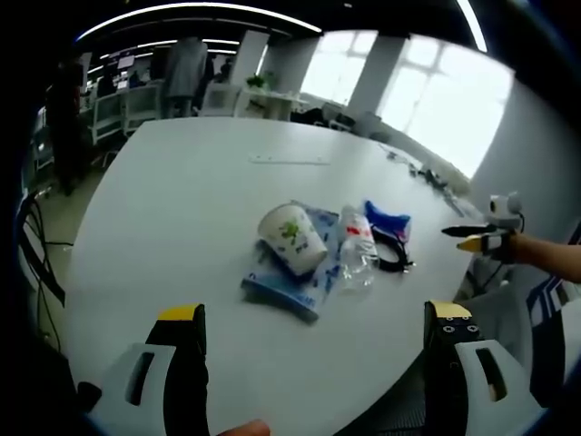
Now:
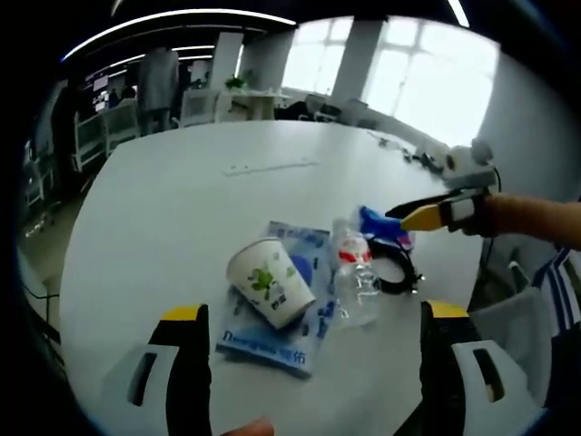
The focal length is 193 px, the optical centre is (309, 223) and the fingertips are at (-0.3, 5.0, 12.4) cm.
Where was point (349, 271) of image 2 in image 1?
[354, 246]
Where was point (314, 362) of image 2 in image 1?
[321, 309]
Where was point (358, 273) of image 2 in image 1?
[361, 243]
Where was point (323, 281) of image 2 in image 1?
[331, 250]
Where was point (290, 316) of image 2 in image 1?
[309, 260]
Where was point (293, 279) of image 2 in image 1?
[313, 234]
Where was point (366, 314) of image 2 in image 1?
[365, 279]
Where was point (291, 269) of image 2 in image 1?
[312, 228]
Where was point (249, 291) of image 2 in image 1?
[277, 239]
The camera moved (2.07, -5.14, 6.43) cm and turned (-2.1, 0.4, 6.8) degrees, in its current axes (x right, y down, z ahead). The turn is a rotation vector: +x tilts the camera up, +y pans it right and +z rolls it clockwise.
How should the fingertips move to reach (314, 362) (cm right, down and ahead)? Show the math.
Match in image 1: (321, 309)
Lens distortion: too large to triangulate
Estimated depth ≈ 17.5 cm
Right of the camera ≈ 0.6 cm
Down from the camera ≈ 15.5 cm
From the fingertips = (right, down, depth) - fingertips = (0.6, 15.5, 17.5) - (-0.3, 5.0, 12.4) = (0.9, 10.5, 5.1) cm
If I closed now, would that point be between the fingertips? no
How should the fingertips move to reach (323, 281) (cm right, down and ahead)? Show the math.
Match in image 1: (331, 250)
Lens distortion: small
Without the rotation = (331, 250) rotated by (2.1, -0.4, -6.8) degrees = (332, 240)
Shift in y = 240 - 281 = -41 px
Pixels from centre = 240 - 223 = 17 px
Depth = (focal length × move down - pixels from centre × move ahead) / shift = (193 × (-5.14) - 17 × 6.43) / (-41) = (-992.02 - 109.31) / (-41) = -1101.33 / (-41) = 26.9 cm
Right of the camera ≈ 2.1 cm
Down from the camera ≈ 8.2 cm
From the fingertips = (right, down, depth) - fingertips = (2.1, 8.2, 26.9) - (-0.3, 5.0, 12.4) = (2.4, 3.2, 14.5) cm
If I closed now, would that point be between the fingertips? no
